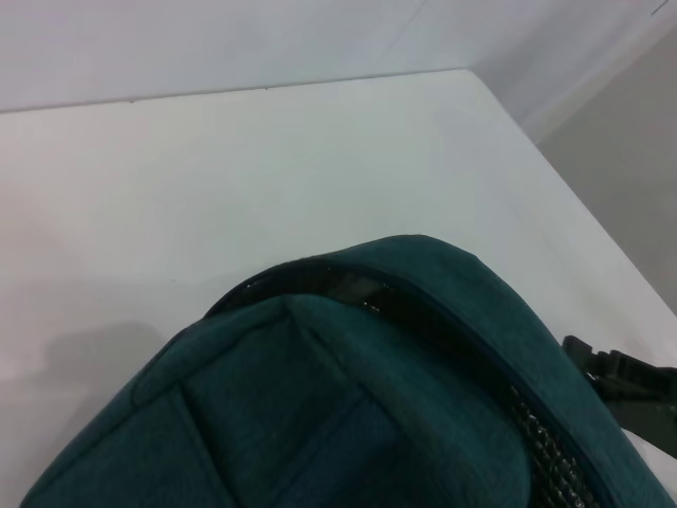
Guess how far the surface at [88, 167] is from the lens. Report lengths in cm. 39.4
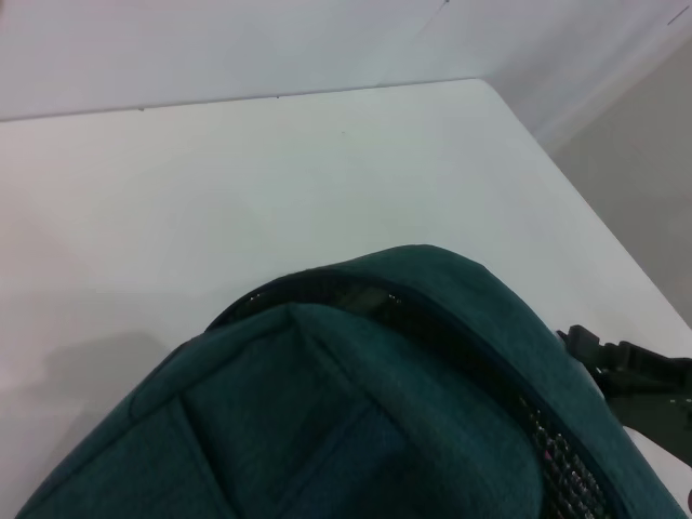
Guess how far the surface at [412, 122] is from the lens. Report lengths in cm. 66.1
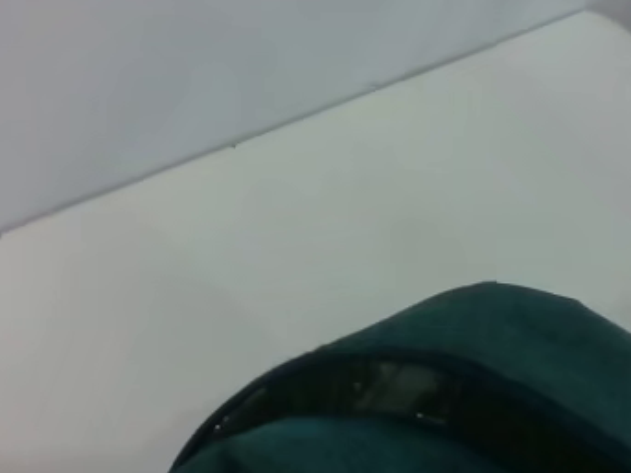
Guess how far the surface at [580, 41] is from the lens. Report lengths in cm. 76.5
